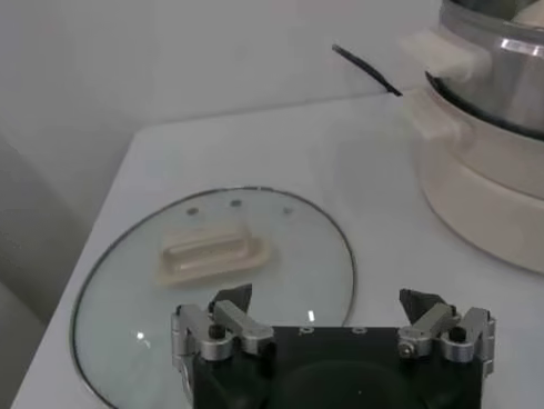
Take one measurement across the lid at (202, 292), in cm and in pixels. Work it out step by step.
True span ≈ 27.7 cm
Opposite edges: (75, 360), (335, 223)
Span in pixels = √((335 − 75)² + (360 − 223)²) = 294 px
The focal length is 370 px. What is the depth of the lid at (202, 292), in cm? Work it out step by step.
Distance = focal length × true span ÷ span in pixels = 370 × 27.7 ÷ 294 = 34.9 cm
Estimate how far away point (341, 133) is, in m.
0.573
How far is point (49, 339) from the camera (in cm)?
33.4
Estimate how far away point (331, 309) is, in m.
0.334
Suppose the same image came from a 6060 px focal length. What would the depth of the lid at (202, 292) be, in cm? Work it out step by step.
Distance = focal length × true span ÷ span in pixels = 6060 × 27.7 ÷ 294 = 571.0 cm
